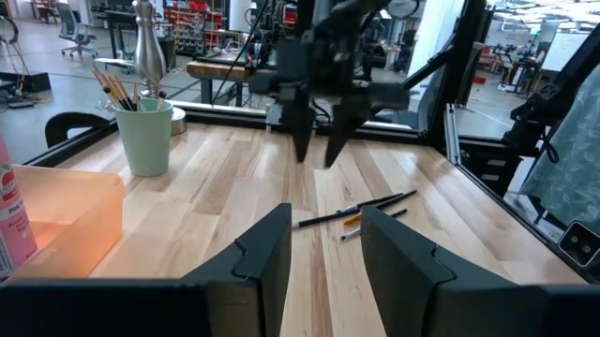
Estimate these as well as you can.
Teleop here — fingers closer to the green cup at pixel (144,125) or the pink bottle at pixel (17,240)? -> The pink bottle.
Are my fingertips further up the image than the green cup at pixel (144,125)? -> No.
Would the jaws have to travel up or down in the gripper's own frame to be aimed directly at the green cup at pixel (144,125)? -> Down.
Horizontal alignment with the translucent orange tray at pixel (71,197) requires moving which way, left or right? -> Left.
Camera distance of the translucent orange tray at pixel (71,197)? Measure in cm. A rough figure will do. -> 34 centimetres.
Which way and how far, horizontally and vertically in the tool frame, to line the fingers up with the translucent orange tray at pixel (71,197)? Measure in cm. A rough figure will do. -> 27 centimetres left; 9 centimetres down.
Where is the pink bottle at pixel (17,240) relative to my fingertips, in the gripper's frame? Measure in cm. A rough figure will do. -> 26 centimetres left; 9 centimetres down; 13 centimetres forward.
